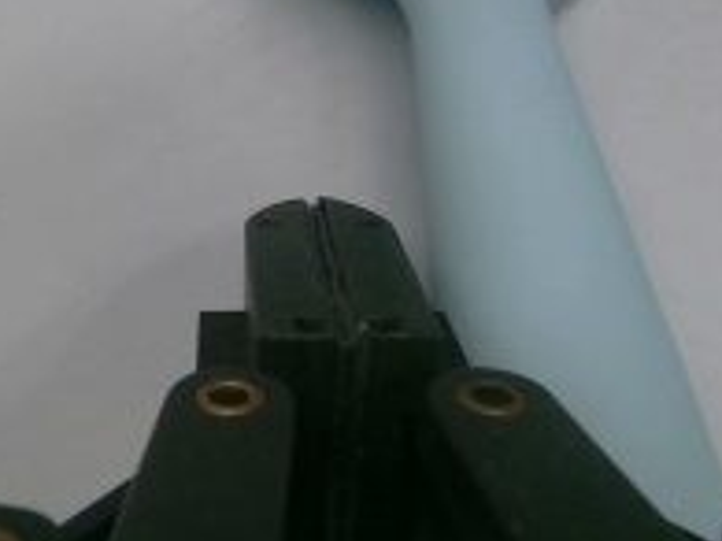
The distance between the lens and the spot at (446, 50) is 10.3 cm.
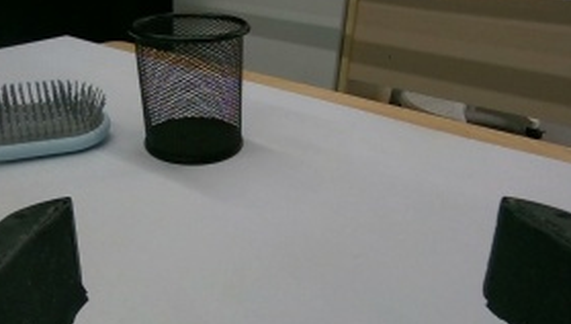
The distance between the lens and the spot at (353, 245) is 26.8 cm.
